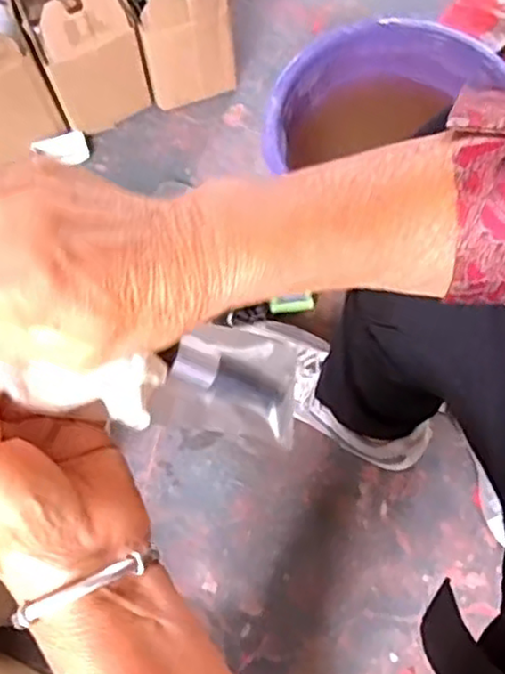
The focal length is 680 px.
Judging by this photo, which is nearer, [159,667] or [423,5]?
[159,667]

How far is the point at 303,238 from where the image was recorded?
27.6cm

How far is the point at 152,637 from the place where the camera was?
24.3 cm

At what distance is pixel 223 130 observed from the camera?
907mm

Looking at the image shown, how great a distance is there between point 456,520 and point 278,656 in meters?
0.24

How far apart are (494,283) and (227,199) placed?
4.63 inches

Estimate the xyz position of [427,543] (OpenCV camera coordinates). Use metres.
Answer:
(0.189, 0.224, 0.704)

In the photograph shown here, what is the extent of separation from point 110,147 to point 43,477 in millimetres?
724

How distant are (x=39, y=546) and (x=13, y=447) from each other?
40mm

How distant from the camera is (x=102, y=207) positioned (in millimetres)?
253

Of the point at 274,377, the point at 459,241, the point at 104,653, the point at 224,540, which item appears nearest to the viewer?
the point at 104,653

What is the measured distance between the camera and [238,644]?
67.2 cm

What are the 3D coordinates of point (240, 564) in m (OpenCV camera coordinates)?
(-0.013, 0.247, 0.706)

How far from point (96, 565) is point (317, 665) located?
51.2 cm

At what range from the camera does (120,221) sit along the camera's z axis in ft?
0.83

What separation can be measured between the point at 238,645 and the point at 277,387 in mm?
450

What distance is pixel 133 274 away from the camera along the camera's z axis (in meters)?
0.25

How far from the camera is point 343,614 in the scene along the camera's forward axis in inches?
26.86

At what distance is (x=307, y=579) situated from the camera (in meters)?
0.70

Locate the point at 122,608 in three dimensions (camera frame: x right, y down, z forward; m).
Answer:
(-0.049, 0.102, 0.243)

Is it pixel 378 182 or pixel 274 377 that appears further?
pixel 274 377

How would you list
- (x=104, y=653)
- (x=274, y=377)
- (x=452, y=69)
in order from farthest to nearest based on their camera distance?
(x=452, y=69)
(x=274, y=377)
(x=104, y=653)

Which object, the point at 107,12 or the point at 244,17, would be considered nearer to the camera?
the point at 107,12
